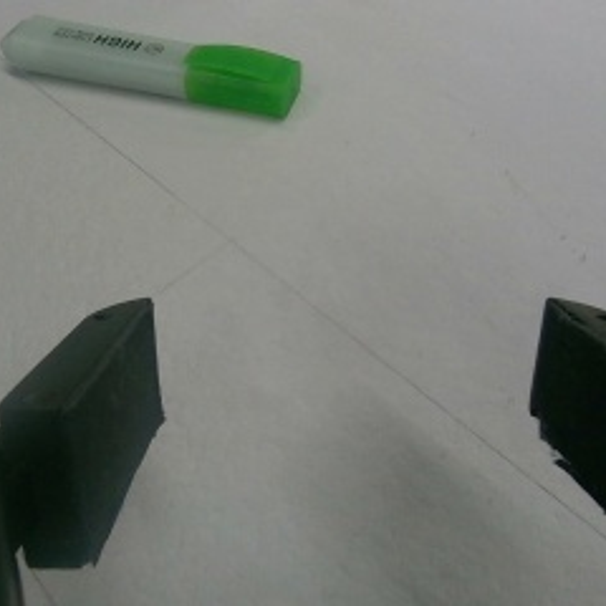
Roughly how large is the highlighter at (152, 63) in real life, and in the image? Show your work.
Physical size ≈ 12.0 cm
Edges: (4, 36), (300, 90)
Size in pixels = √((300 - 4)² + (90 - 36)²) = 301 px
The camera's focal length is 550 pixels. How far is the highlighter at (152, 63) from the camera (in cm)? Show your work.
Distance = focal length · physical size / size in pixels = 550 · 12.0 / 301 = 21.9 cm
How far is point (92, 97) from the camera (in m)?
0.216
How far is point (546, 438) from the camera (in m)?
0.096
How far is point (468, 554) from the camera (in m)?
0.121
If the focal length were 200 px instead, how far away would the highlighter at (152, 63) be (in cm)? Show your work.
Distance = focal length · physical size / size in pixels = 200 · 12.0 / 301 = 8.0 cm
